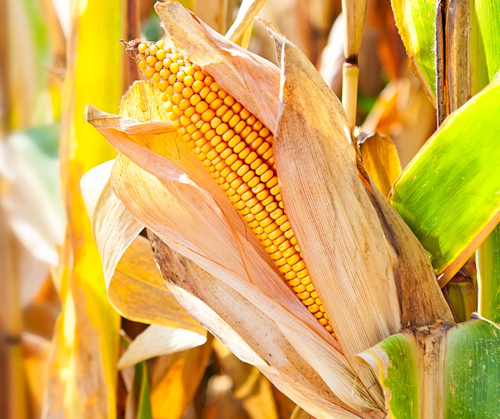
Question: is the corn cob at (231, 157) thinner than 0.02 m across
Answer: Nope

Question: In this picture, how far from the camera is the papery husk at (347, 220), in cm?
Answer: The camera is 36.0 cm from the papery husk at (347, 220).

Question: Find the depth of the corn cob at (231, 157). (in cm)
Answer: Roughly 36.4 cm.

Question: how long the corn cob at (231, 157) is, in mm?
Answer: Somewhere around 171 mm.

